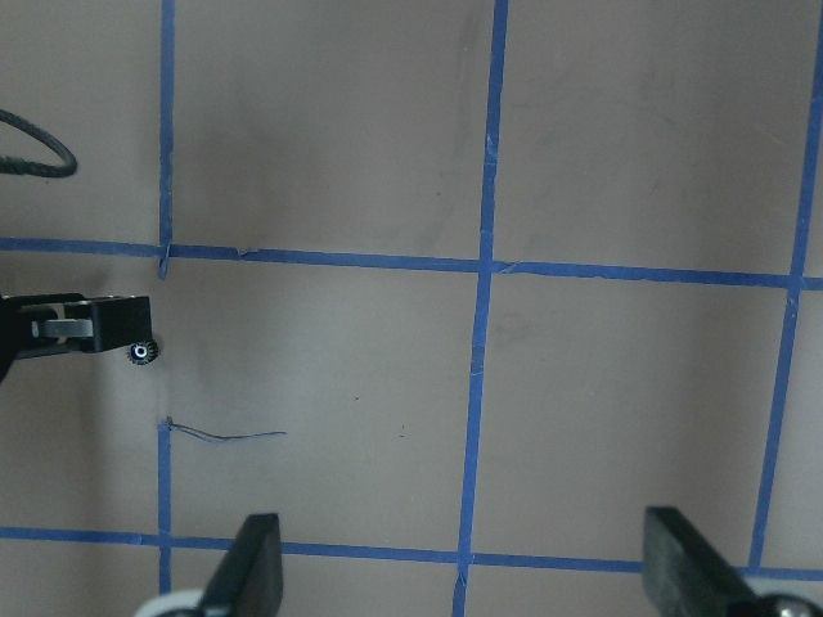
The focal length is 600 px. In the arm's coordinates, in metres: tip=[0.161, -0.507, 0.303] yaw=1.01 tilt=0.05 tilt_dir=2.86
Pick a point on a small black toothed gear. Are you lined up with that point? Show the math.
Small black toothed gear: at (142, 359)
Spot straight below the gripper: (436, 356)
Offset right in the image ≈ -0.229 m
Offset up in the image ≈ 0.003 m
Image right, in the arm's axes = (cos(yaw), sin(yaw)) = (cos(1.01), sin(1.01)) = (0.532, 0.847)
Image up, in the arm's axes = (-sin(yaw), cos(yaw)) = (-0.847, 0.532)
Move = offset right × image right + offset up × image up = -0.229 × (0.532, 0.847) + 0.003 × (-0.847, 0.532) = (-0.124, -0.192) m
New position = tip + move = (0.161, -0.507) + (-0.124, -0.192) = (0.037, -0.699) m
Length of the move = √((-0.124)² + (-0.192)²) = 0.229 m
Lined up (within 0.02 m)? 0.229 ≥ 0.02, so no
